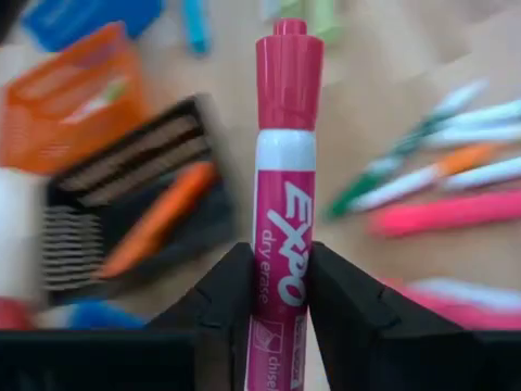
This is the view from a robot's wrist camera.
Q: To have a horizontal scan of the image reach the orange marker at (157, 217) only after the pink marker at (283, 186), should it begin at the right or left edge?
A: right
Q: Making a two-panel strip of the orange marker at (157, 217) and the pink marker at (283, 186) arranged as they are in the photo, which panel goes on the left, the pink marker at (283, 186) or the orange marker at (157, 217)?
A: the orange marker
